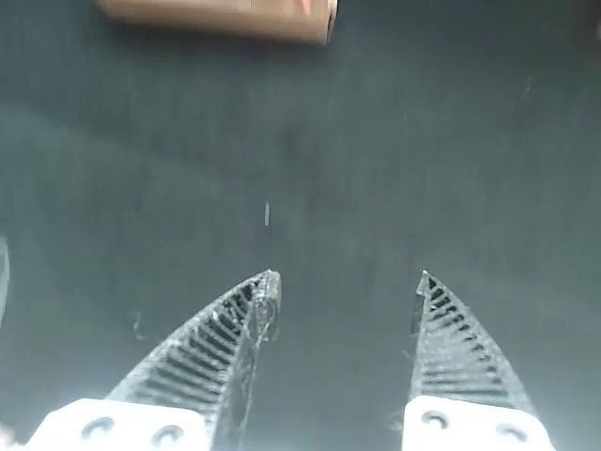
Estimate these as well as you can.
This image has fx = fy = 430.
the spot at column 485, row 304 distance from viewpoint: 29.8cm
camera-to-spot at column 221, row 50 distance: 30.8cm
the spot at column 196, row 47 depth estimate: 30.8cm
depth reading for the spot at column 42, row 318: 30.1cm
distance from camera to the spot at column 472, row 297: 29.8cm
